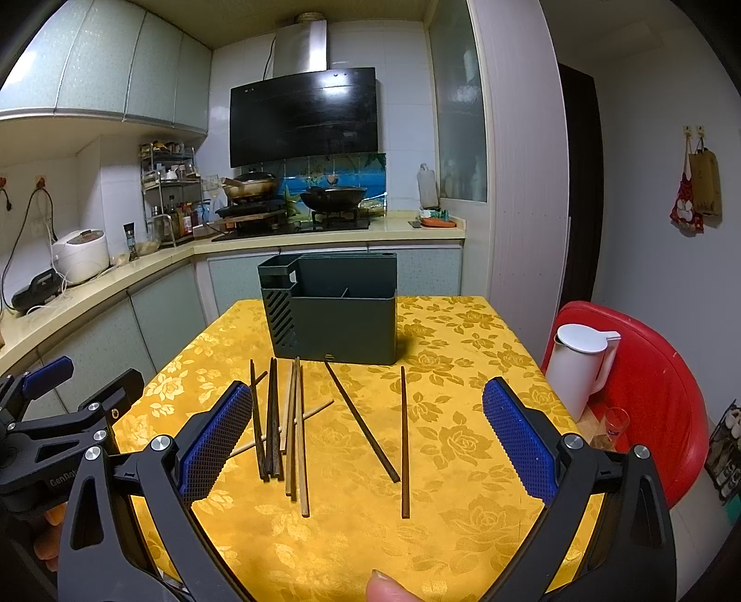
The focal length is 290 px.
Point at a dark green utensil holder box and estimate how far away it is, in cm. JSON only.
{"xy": [330, 306], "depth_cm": 41.6}
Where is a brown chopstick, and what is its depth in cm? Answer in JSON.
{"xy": [353, 410], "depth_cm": 34.7}
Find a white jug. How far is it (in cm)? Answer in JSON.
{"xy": [582, 358], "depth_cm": 46.9}
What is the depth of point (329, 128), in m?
1.294
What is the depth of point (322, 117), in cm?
126.9
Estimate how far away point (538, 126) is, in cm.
66.7
